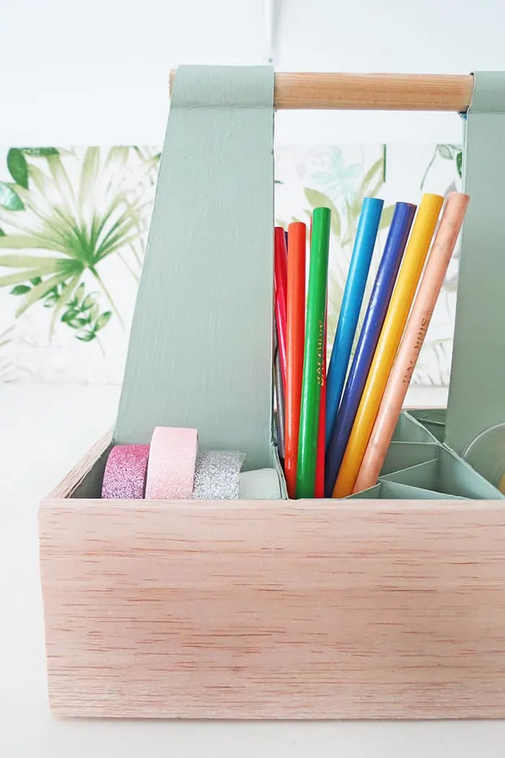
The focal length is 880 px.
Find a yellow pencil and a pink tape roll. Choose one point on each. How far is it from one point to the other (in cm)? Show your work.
Yellow pencil: pixel (387, 340), depth ≈ 33.4 cm
Pink tape roll: pixel (171, 464), depth ≈ 30.8 cm
Gap across the image ≈ 9.2 cm
Depth gap = 33.4 − 30.8 = 2.6 cm
Distance = √(gap across the image² + depth gap²) = √(9.2² + 2.6²) = 9.6 cm
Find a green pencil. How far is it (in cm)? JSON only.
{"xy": [312, 353], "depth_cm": 33.4}
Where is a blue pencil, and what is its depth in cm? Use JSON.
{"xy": [367, 338], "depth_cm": 34.4}
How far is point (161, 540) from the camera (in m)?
0.284
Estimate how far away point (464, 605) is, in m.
0.288
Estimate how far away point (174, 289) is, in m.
0.352
